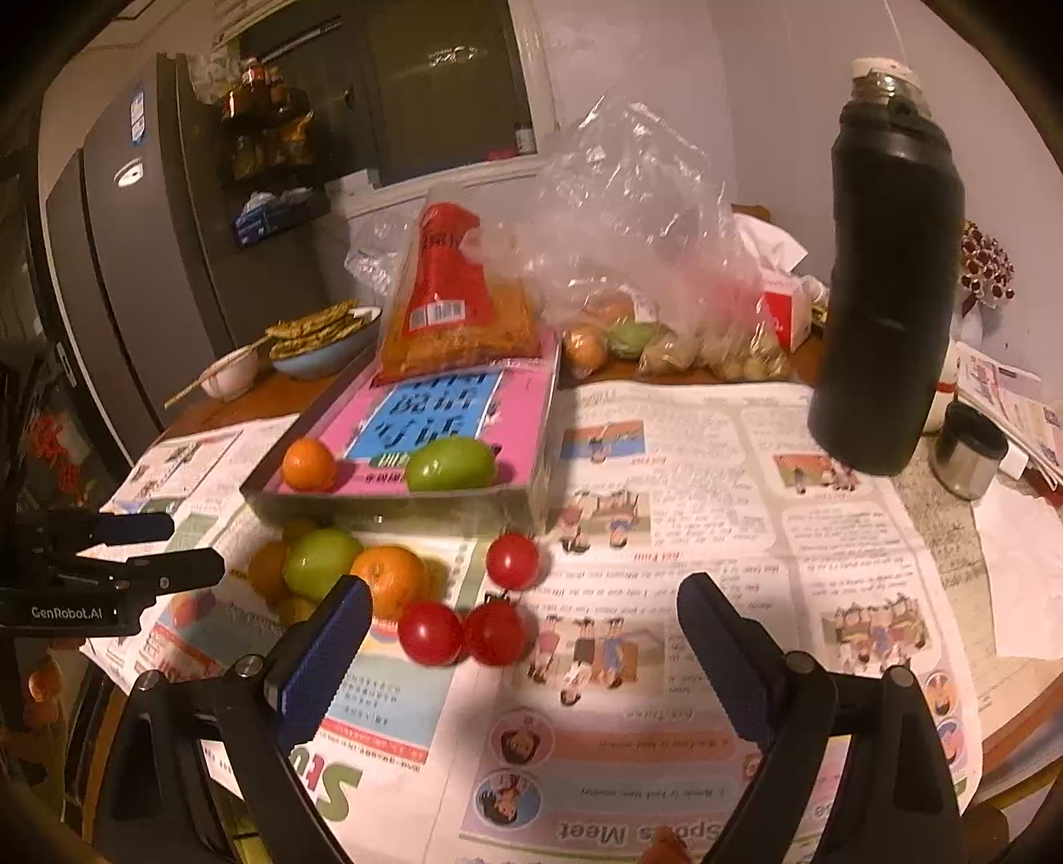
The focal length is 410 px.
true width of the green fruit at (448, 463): 3 centimetres
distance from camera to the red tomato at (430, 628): 17 centimetres
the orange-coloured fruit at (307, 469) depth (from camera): 26 centimetres
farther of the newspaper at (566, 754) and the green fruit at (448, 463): the green fruit
